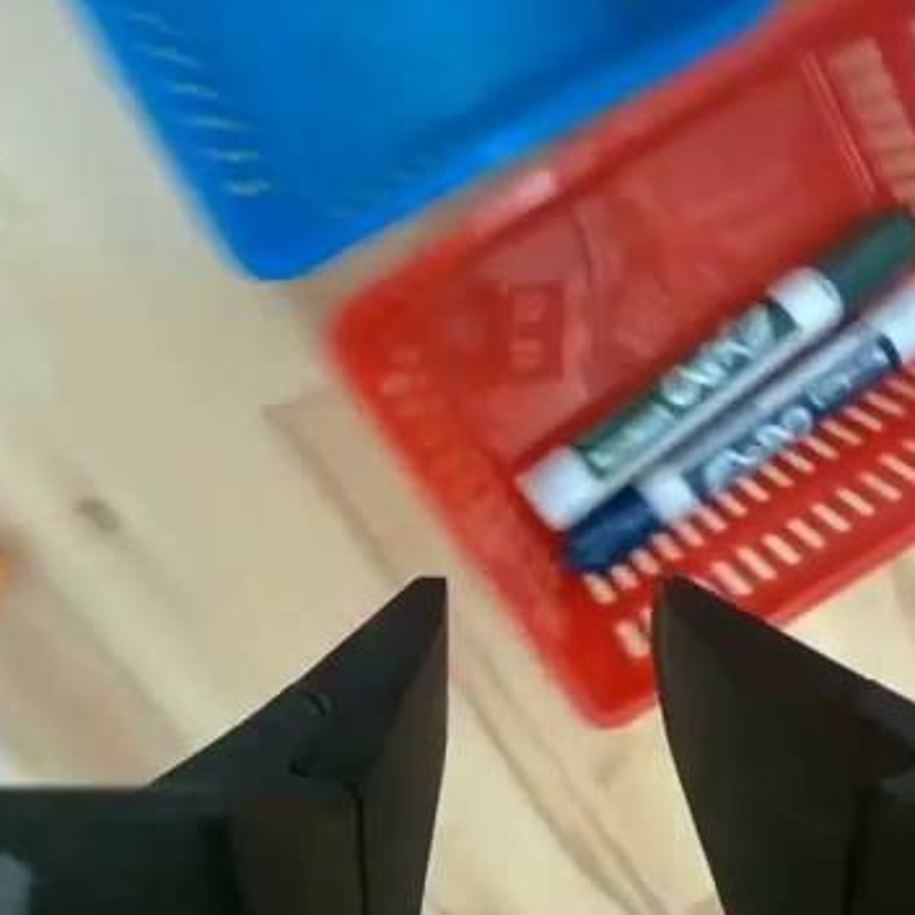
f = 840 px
Measured sideways from the fingers, the position of the red basket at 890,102 is 89 millimetres to the right.
In the camera picture, the vertical way to aim at the dry-erase marker at 791,317 is up.
Distance from the fingertips to the dark green cap: 151 millimetres.
The fingertips would come level with the dry-erase marker at 791,317 after a forward move of 114 millimetres.
Moving straight along its axis, the tool tip reaches the level of the red basket after 121 millimetres.
